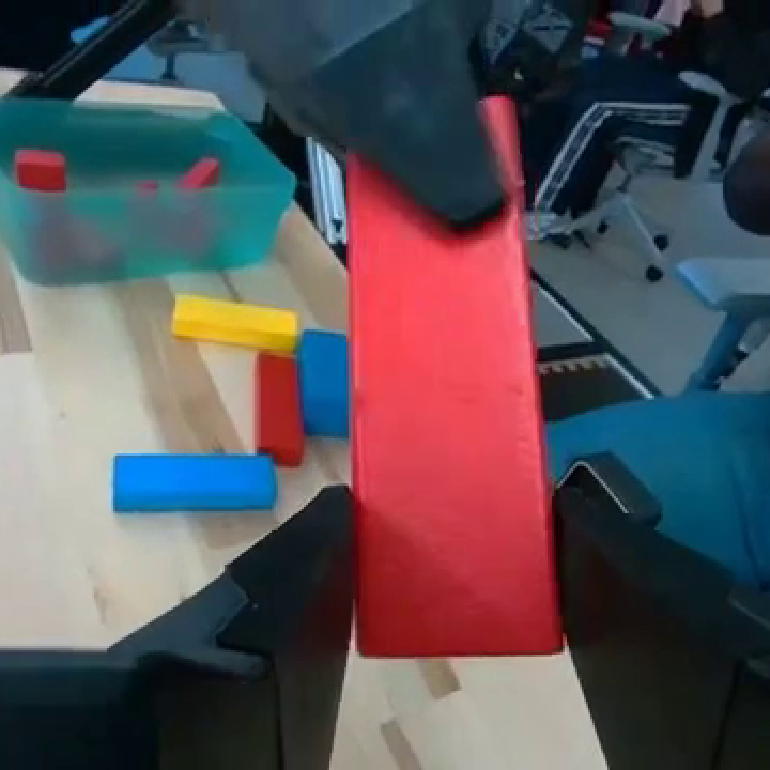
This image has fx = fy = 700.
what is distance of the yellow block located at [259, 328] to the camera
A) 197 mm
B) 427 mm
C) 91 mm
B
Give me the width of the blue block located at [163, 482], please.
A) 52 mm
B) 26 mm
B
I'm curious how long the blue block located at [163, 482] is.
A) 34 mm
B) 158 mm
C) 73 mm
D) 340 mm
C
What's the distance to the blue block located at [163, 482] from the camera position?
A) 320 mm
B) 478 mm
A
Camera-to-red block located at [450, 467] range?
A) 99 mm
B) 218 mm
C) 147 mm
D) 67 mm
A
